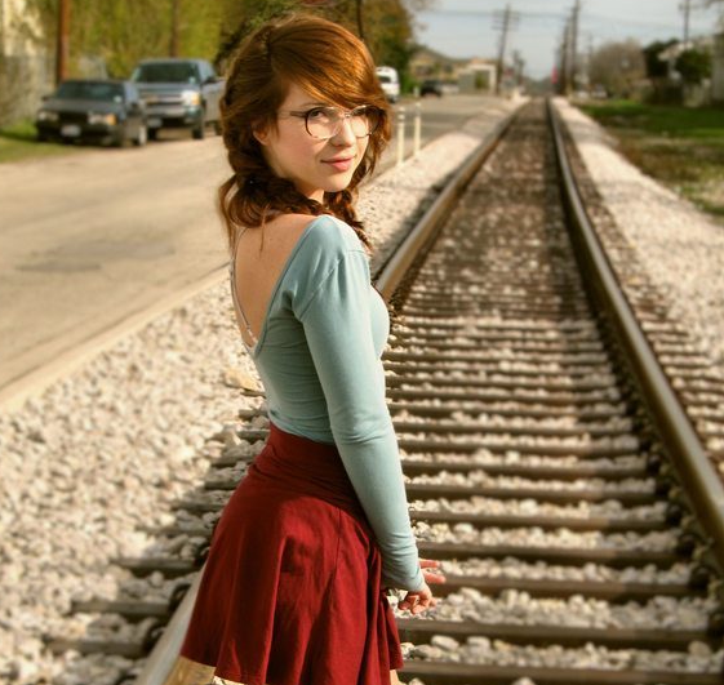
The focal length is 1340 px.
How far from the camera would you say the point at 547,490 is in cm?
542

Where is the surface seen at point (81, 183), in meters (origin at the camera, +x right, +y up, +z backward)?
(-4.40, 2.49, -21.08)

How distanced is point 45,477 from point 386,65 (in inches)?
131

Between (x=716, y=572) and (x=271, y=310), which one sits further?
(x=716, y=572)

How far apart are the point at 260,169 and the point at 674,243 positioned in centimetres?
1233

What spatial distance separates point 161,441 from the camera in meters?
6.30

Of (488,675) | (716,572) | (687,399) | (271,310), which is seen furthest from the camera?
(687,399)

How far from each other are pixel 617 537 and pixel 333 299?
340cm

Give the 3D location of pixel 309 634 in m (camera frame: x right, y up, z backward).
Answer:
(-0.08, -0.44, -2.02)

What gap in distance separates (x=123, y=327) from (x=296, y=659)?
7188 mm

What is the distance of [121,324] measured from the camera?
30.2ft

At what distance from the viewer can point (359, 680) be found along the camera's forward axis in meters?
2.07

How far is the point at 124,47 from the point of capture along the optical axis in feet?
80.7

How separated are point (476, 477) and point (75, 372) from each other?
3.07m

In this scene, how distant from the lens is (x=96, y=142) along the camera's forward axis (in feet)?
92.4

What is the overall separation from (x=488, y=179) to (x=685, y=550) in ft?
57.1

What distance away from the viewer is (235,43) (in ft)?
8.11

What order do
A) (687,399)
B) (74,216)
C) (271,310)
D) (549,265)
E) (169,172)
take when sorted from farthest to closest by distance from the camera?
1. (169,172)
2. (74,216)
3. (549,265)
4. (687,399)
5. (271,310)

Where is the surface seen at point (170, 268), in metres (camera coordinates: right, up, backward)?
(-1.74, 0.67, -12.24)

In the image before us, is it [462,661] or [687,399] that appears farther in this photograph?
[687,399]

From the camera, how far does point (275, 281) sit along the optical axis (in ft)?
6.32

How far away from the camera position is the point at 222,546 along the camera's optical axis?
209 cm

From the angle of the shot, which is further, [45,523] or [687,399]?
[687,399]
